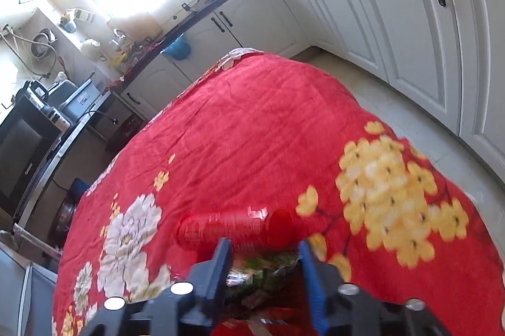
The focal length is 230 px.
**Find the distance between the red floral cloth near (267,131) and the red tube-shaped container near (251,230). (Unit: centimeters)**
~12cm.

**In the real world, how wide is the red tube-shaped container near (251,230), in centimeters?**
~3cm.

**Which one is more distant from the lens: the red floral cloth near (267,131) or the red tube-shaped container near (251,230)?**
The red floral cloth.

